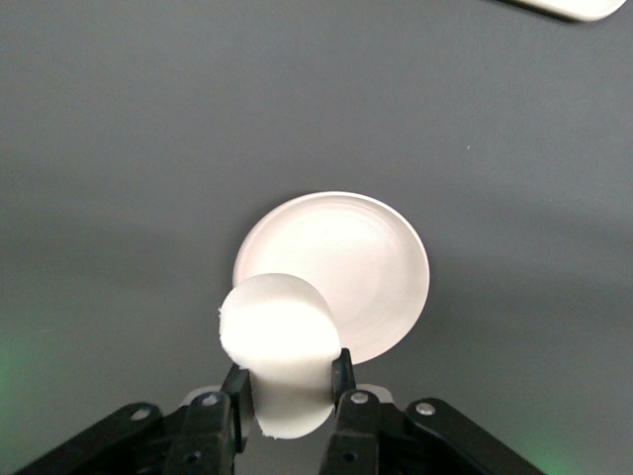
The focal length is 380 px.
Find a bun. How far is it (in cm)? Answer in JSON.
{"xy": [281, 346], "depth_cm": 14.1}
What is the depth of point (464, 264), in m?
0.414
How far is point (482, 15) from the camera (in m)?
0.336
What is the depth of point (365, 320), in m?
0.421
